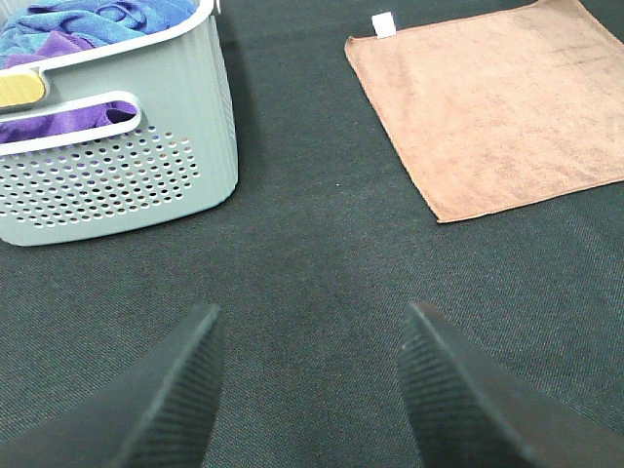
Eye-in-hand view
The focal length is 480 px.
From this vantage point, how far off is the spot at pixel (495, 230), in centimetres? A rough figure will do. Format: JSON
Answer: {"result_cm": 44}
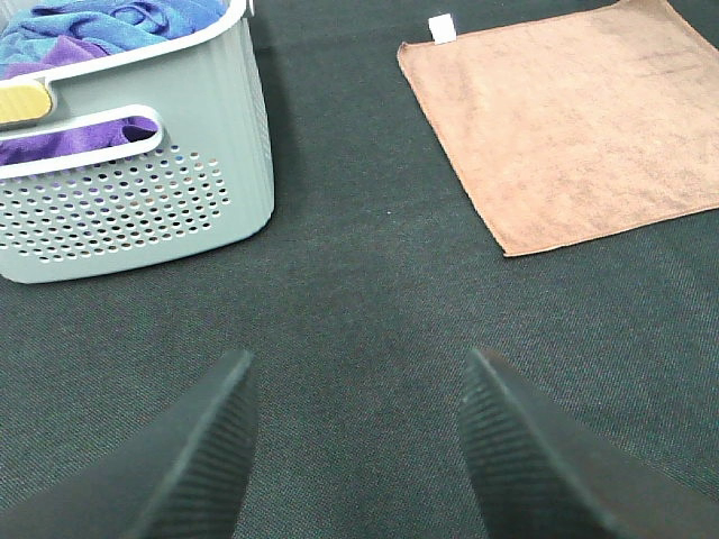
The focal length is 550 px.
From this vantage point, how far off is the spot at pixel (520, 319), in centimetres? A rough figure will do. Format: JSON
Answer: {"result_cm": 41}
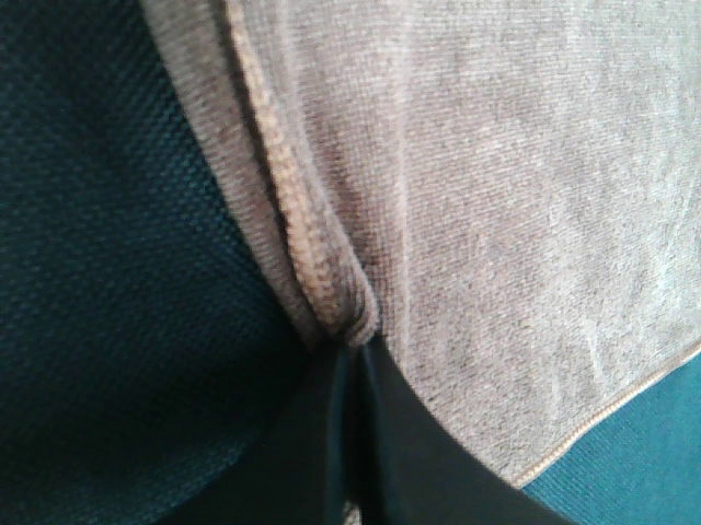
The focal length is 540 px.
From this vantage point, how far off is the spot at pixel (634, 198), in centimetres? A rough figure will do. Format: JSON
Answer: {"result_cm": 19}
